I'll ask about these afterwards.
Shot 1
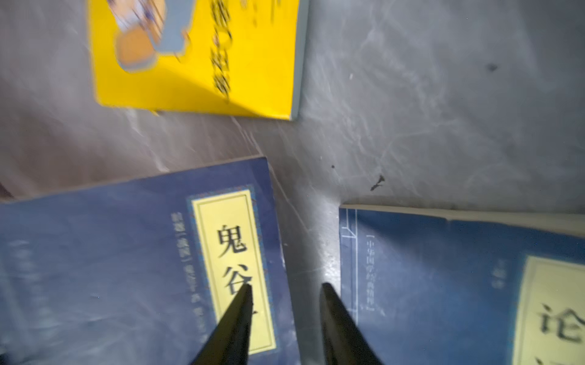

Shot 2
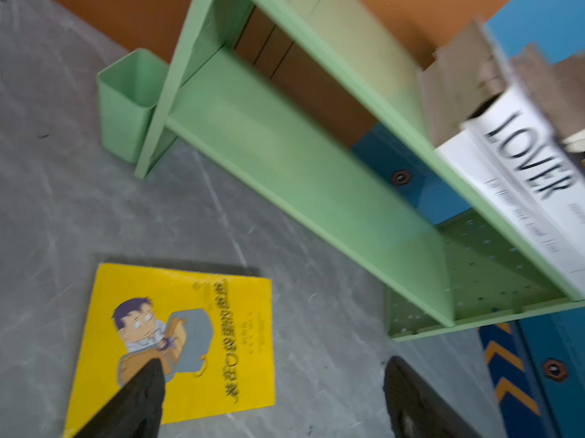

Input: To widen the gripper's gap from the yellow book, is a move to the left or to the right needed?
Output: right
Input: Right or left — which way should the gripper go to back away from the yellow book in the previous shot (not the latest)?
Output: right
